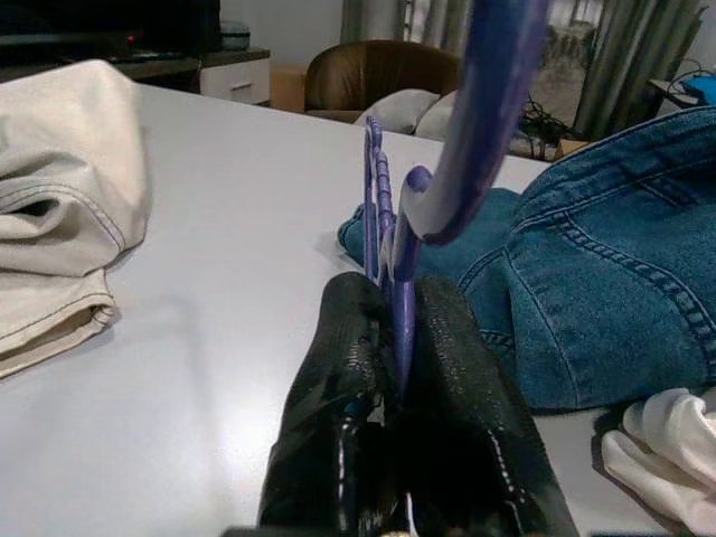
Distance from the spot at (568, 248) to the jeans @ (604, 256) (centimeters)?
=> 2.0 cm or so.
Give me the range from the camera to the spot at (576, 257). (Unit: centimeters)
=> Its depth is about 24.4 cm.
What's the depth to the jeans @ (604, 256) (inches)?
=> 9.3 in.
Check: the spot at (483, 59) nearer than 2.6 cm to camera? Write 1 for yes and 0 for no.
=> 0
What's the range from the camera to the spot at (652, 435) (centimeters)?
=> Depth: 20.2 cm.
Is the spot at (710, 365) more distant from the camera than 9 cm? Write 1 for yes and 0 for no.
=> 1
